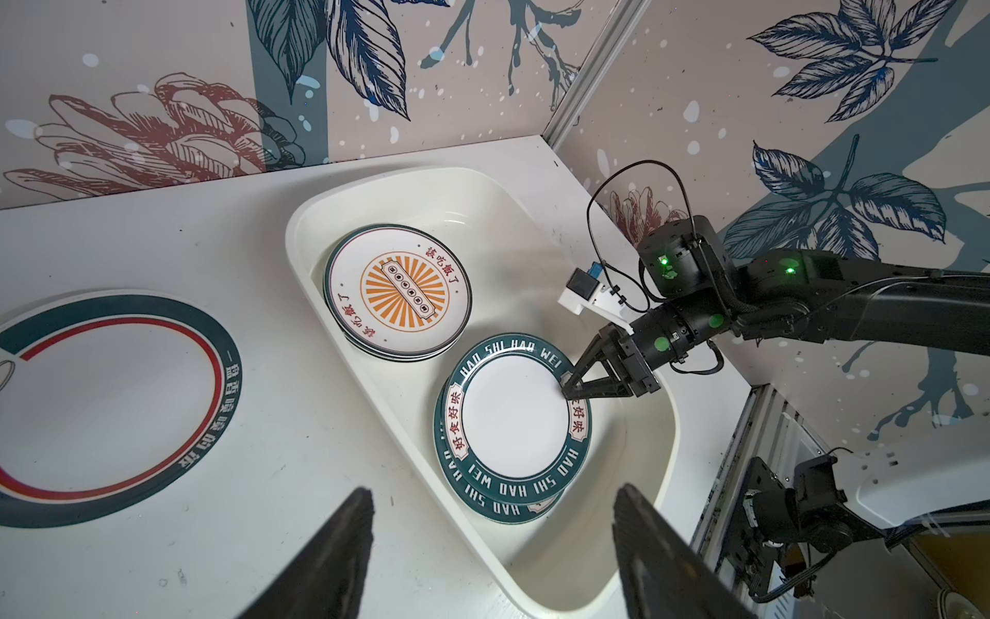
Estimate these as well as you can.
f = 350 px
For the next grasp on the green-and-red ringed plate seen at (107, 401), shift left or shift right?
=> left
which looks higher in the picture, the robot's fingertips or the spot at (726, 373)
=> the spot at (726, 373)
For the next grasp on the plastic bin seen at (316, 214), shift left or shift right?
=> left
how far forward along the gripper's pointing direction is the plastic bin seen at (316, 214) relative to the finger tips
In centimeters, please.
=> 31.4
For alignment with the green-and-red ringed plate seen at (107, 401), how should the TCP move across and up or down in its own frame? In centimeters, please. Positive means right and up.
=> -31.6, -11.0
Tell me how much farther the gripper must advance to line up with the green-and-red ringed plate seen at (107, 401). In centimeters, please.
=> 16.5
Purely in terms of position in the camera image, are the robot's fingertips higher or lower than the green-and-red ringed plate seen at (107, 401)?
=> lower
